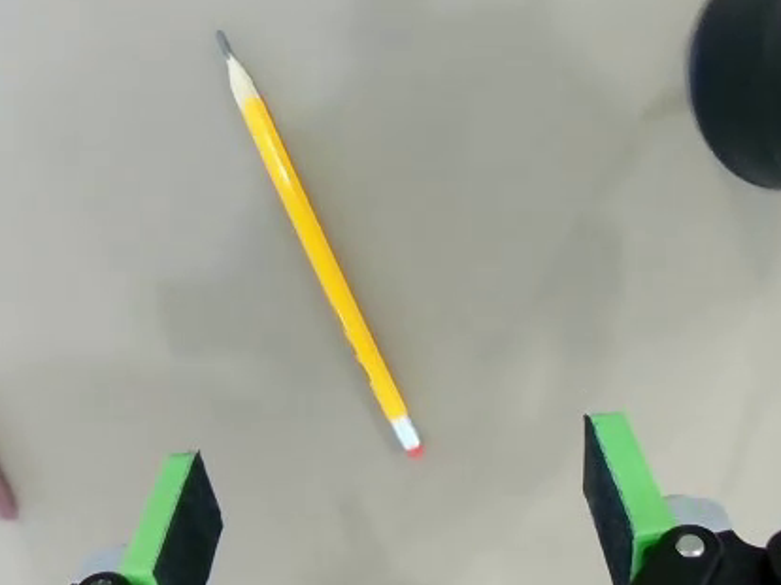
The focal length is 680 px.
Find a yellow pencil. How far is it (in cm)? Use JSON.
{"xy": [265, 136], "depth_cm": 21.2}
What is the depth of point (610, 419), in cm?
13.1
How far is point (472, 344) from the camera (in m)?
0.238
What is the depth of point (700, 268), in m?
0.232
